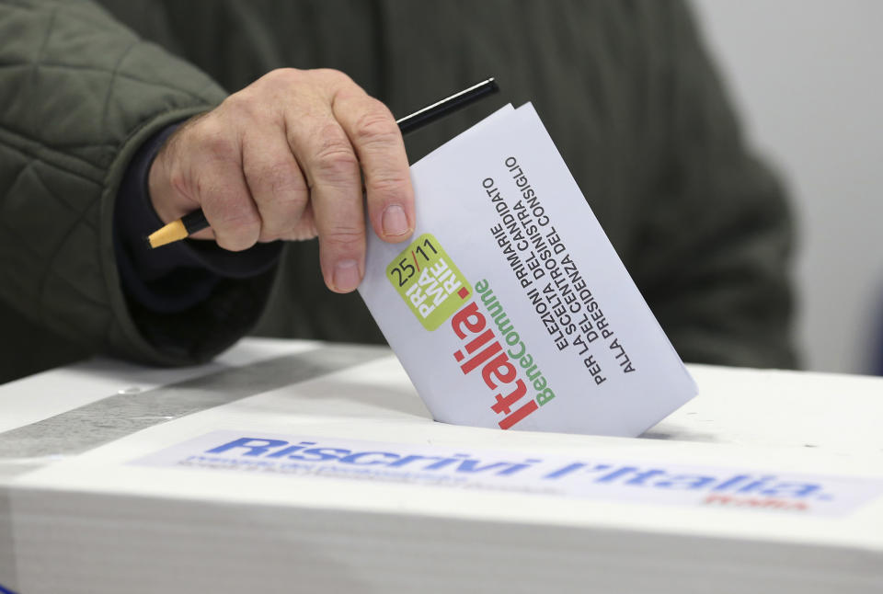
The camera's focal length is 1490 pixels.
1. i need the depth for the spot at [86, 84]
25.0 inches
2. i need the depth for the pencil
22.6 inches
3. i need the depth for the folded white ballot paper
21.5 inches
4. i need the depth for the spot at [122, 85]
24.9 inches
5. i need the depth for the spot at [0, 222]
25.2 inches
